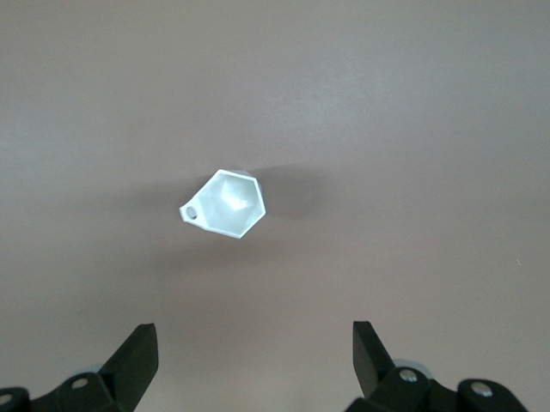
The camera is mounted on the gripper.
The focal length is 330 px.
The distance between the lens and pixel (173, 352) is 55.1 centimetres.
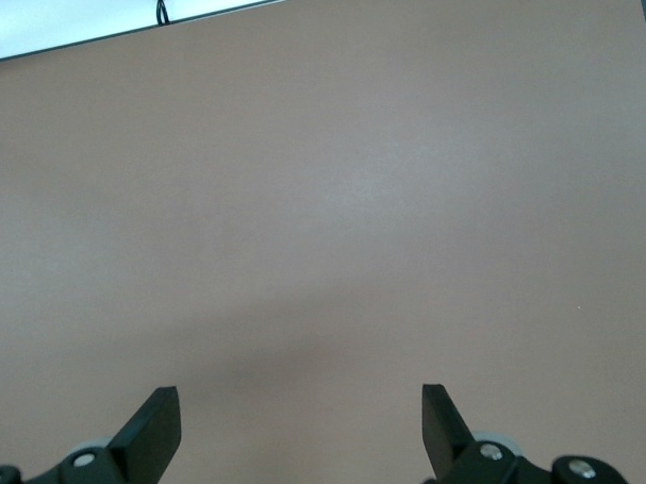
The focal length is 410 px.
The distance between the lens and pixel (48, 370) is 67.6 centimetres.
